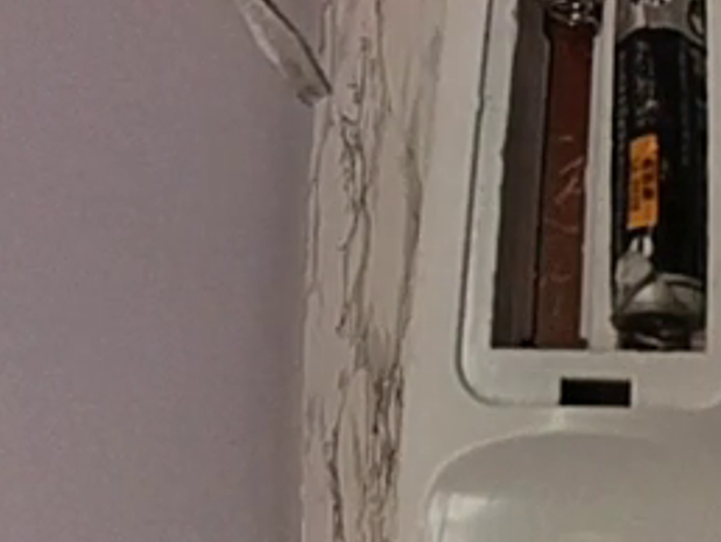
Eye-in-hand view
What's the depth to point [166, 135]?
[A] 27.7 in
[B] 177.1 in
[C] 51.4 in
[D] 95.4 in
A
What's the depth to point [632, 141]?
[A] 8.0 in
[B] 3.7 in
B
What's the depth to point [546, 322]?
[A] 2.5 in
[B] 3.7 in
B
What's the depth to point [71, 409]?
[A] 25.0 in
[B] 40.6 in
A
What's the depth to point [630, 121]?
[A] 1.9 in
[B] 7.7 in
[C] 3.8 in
C
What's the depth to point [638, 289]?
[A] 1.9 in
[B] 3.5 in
B
